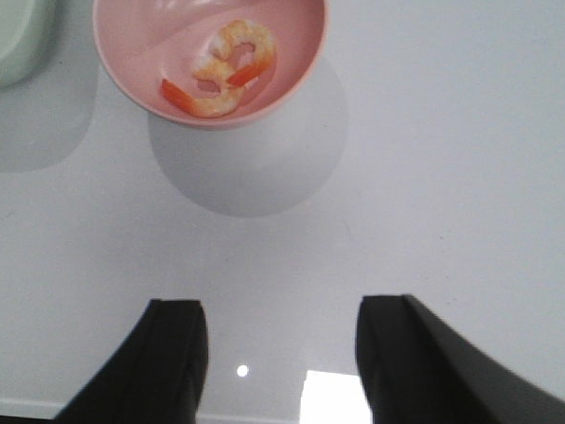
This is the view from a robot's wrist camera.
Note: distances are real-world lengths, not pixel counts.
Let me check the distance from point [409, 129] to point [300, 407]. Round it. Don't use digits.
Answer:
nineteen centimetres
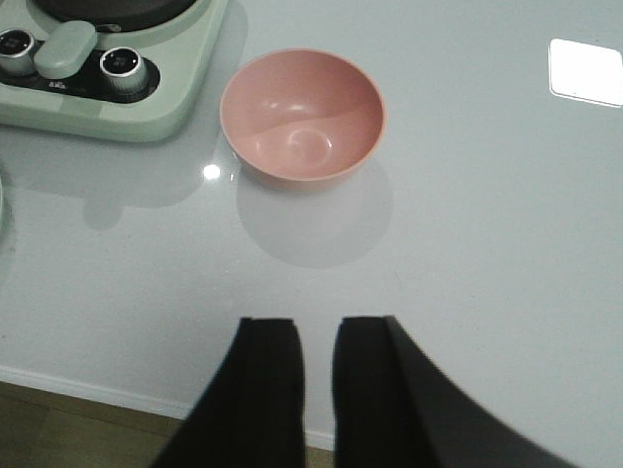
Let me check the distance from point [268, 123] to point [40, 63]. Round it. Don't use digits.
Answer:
eighteen centimetres
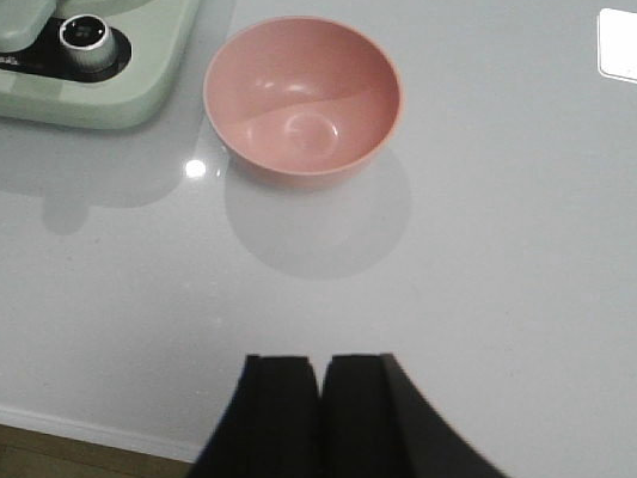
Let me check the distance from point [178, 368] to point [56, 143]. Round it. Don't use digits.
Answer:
nineteen centimetres
